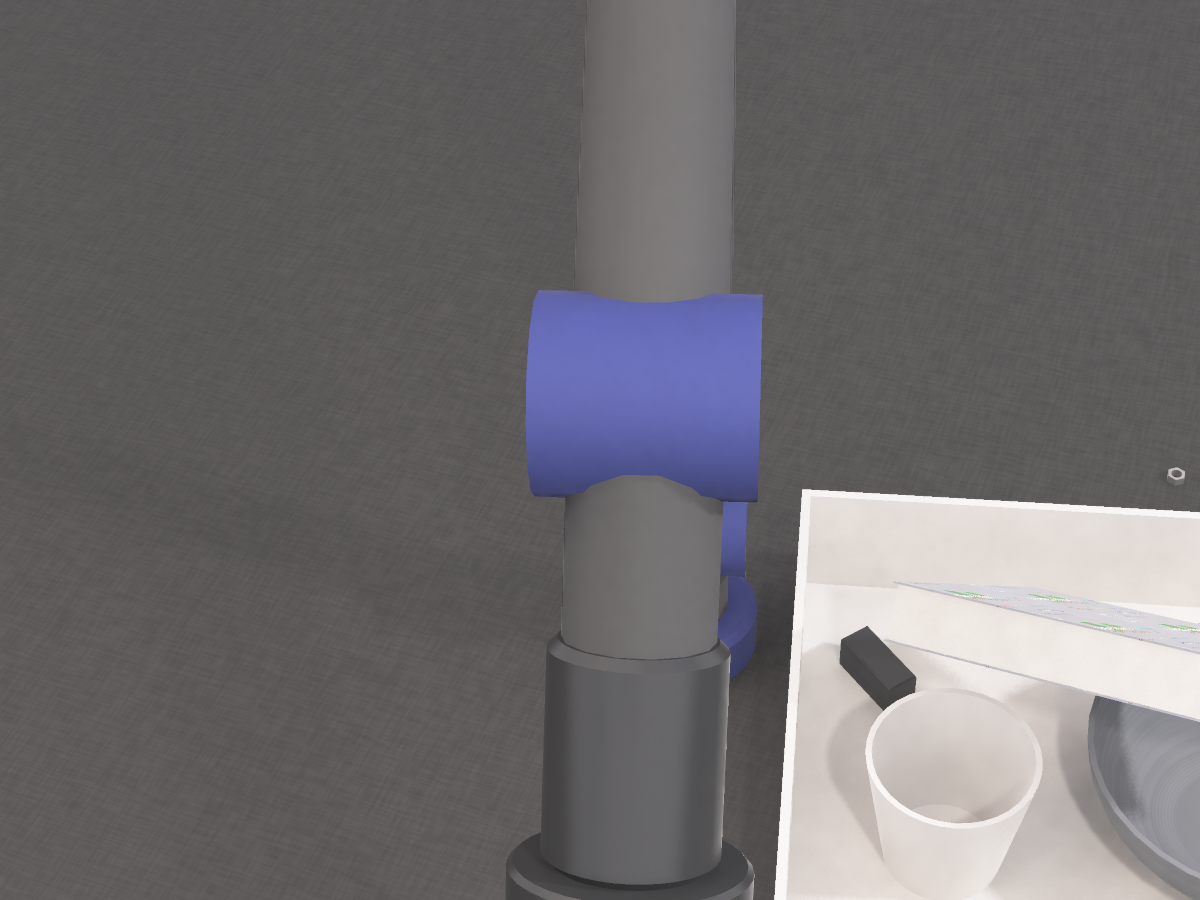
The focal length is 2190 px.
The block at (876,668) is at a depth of 1.2 metres.
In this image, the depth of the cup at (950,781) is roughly 1.1 metres.
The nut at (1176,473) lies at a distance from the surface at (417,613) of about 0.5 metres.
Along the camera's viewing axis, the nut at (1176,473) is 1.3 metres out.
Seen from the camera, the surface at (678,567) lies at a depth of 0.6 metres.
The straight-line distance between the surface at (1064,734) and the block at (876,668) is 0.1 metres.
